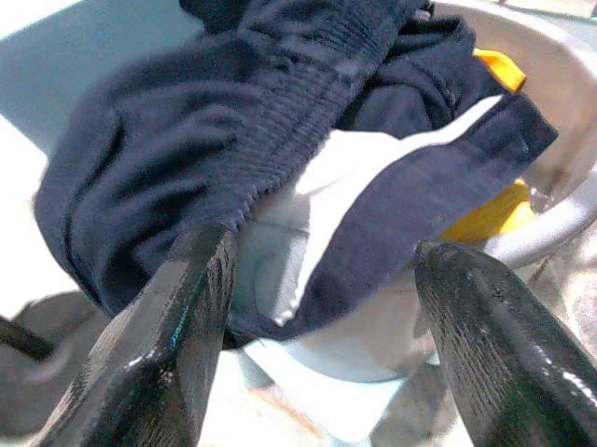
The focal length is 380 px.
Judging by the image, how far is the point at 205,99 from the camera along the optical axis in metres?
0.167

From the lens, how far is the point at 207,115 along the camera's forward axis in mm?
159

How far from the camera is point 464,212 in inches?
5.70

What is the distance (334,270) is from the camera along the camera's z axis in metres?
0.135

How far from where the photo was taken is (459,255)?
0.085m

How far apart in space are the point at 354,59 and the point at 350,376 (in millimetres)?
348

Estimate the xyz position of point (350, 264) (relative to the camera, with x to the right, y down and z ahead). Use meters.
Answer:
(0.018, 0.015, 0.134)

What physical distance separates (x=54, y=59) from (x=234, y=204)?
0.252 metres

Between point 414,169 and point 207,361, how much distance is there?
0.113 m

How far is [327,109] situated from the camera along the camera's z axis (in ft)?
0.533

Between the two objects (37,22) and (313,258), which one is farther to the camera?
(37,22)

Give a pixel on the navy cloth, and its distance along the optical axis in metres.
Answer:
(281,122), 0.155 metres

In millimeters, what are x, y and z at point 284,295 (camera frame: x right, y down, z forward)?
(-5, 27, 138)

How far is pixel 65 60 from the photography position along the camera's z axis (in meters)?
0.294

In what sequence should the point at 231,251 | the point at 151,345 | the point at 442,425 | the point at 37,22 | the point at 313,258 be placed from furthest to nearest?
the point at 442,425 → the point at 37,22 → the point at 313,258 → the point at 231,251 → the point at 151,345

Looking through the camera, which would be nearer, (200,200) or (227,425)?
(200,200)

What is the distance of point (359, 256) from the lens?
0.134 meters

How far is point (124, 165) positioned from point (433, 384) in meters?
0.706
